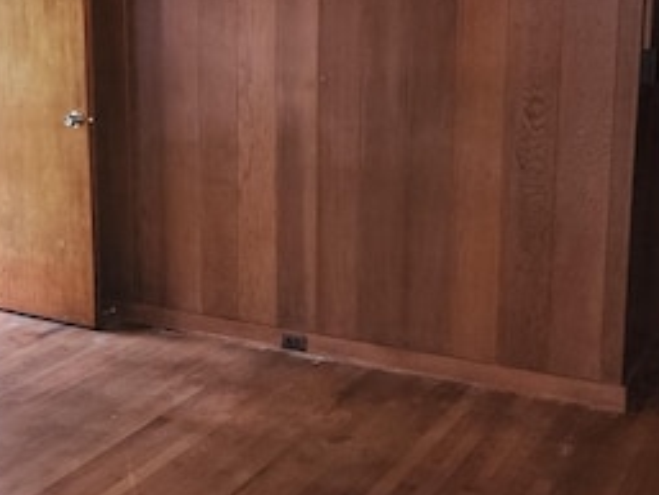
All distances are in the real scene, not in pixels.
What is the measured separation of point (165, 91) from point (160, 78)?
61mm

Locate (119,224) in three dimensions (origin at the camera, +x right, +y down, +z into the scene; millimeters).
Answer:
(-968, -106, 4792)

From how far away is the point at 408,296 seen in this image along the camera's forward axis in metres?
4.21

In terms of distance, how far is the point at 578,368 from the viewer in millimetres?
3985

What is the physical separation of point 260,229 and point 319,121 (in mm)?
540

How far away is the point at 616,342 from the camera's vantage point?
154 inches

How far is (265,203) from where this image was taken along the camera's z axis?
443 centimetres

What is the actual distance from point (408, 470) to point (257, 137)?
5.24 feet

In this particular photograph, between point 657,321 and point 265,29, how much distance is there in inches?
77.6

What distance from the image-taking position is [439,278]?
4143 millimetres

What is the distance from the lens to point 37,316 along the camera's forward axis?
187 inches

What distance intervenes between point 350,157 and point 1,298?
6.04 ft

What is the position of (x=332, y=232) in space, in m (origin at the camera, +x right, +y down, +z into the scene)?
(0.00, -0.07, 4.32)

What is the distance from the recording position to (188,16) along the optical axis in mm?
4402

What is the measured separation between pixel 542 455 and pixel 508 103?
1.23 m

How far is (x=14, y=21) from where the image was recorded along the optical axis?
4.51 metres

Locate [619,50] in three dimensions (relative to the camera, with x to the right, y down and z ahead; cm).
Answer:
(95, -67, 371)

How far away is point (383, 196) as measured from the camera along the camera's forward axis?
13.7 ft
